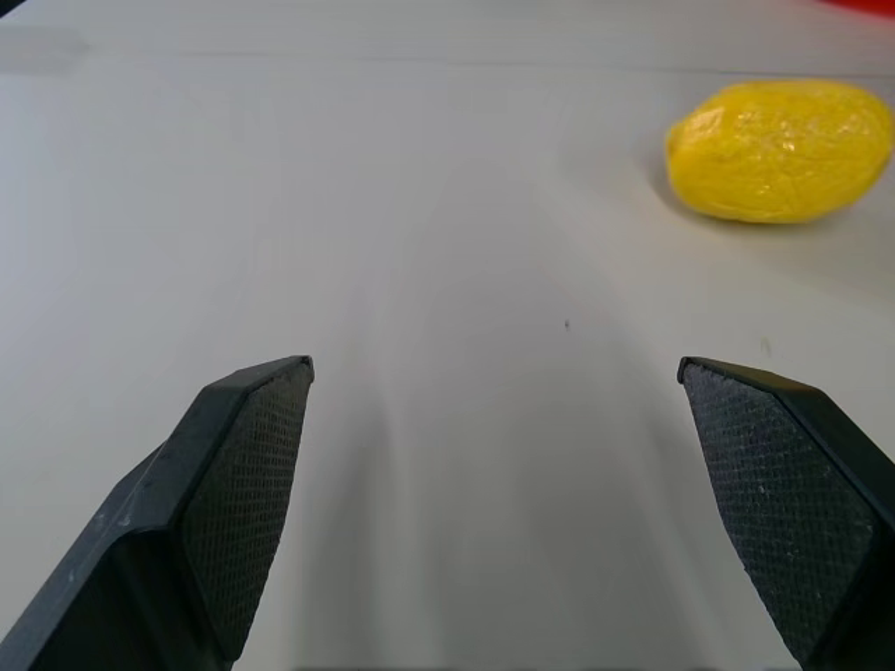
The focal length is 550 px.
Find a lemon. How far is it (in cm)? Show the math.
Position in the image: (779, 148)
Endpoints: (777, 81), (783, 222)
Size in the image = sqrt((783 - 777)^2 + (222 - 81)^2) = 141 px
Physical size ≈ 4.9 cm
Distance from the camera = focal length * physical size / size in the image = 550 * 4.9 / 141 = 19.1 cm
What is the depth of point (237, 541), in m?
0.069
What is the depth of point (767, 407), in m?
0.075
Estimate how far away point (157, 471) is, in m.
0.063
